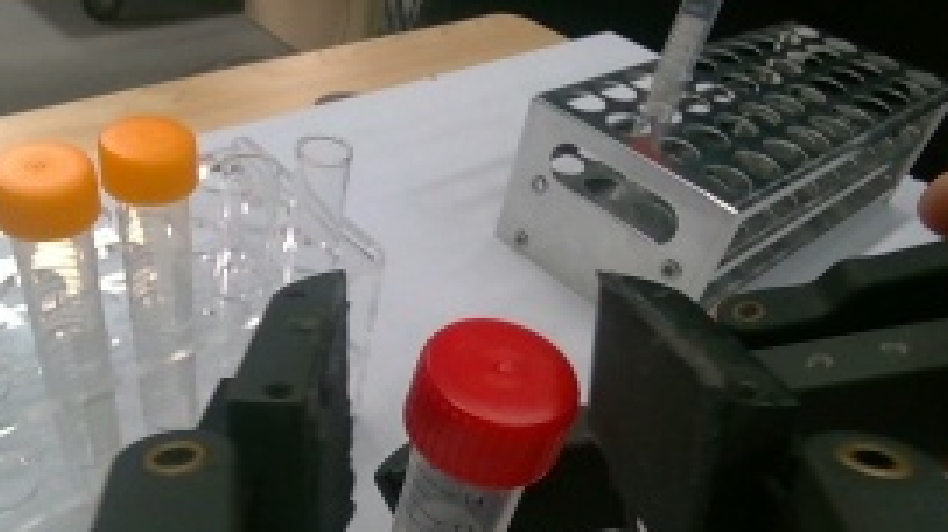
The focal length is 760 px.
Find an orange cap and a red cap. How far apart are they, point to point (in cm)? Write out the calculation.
Orange cap: at (36, 176), depth ≈ 14.9 cm
Red cap: at (494, 393), depth ≈ 9.4 cm
Offset in the image plane ≈ 9.1 cm
Depth offset = 14.9 − 9.4 = 5.5 cm
Distance = √(offset in the image plane² + depth offset²) = √(9.1² + 5.5²) = 10.6 cm
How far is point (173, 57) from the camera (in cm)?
202.9
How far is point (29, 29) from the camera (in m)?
2.05
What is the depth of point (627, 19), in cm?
118.7
